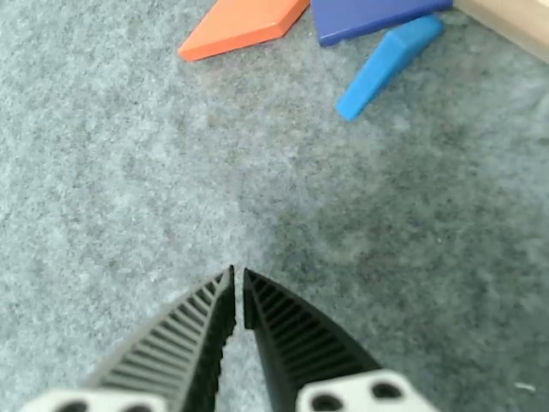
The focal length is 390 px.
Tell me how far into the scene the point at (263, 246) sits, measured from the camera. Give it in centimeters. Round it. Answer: about 13 cm
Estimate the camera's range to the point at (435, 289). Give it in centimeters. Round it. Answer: about 11 cm
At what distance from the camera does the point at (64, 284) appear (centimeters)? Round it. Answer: about 17 cm
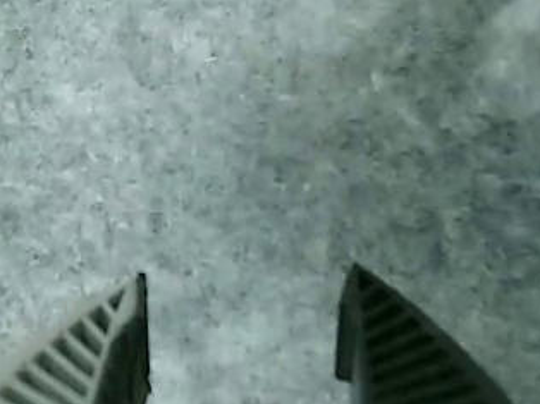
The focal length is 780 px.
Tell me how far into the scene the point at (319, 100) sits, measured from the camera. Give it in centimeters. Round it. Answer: about 15 cm
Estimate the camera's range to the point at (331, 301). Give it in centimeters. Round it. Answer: about 15 cm
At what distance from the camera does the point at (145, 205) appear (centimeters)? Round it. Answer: about 15 cm
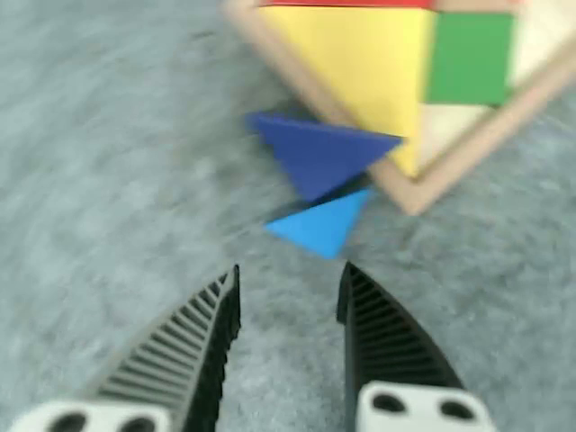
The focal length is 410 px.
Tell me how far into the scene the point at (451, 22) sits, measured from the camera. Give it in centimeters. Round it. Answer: about 16 cm
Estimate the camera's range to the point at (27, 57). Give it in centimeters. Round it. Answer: about 18 cm
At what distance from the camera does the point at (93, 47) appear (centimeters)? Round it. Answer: about 18 cm
